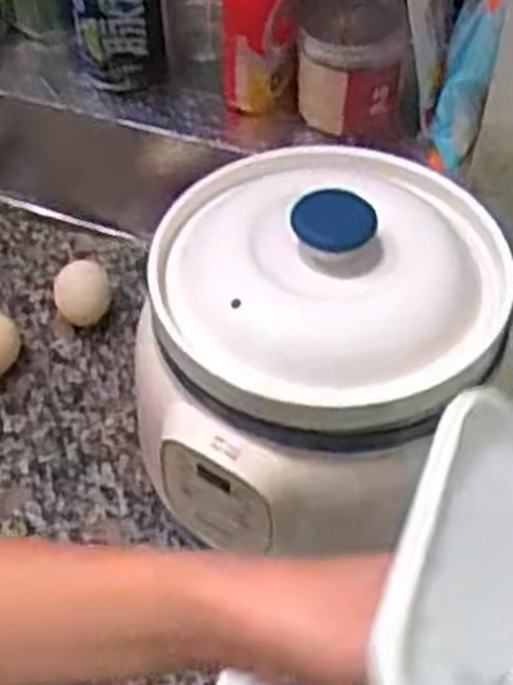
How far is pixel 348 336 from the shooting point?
0.54 meters

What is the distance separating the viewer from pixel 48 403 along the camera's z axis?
75.3cm

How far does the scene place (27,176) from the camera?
87.0 centimetres

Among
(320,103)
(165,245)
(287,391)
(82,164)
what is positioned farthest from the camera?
(82,164)

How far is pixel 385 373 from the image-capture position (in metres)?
0.53

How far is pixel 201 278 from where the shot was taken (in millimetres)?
573

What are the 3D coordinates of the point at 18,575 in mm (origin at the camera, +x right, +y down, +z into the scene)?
(-93, 91, 386)

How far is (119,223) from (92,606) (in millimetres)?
552

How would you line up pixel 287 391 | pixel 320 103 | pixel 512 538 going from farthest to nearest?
pixel 320 103, pixel 287 391, pixel 512 538

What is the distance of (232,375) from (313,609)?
0.674 ft

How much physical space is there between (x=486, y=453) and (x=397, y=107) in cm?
46.3

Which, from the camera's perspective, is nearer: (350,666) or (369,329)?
(350,666)

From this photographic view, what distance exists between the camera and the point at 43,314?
0.81m

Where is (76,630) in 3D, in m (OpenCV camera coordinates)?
(-0.068, 0.108, 0.377)

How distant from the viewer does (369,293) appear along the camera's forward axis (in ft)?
1.81

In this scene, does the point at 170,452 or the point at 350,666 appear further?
the point at 170,452

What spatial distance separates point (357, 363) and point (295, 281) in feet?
0.20

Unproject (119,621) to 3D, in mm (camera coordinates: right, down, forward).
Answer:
(-51, 103, 371)

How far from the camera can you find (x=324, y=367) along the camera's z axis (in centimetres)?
53.8

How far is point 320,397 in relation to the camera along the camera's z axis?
20.62 inches

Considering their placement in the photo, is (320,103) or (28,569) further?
(320,103)

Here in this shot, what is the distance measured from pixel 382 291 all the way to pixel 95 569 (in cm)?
24.7

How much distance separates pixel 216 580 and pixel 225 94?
497 millimetres
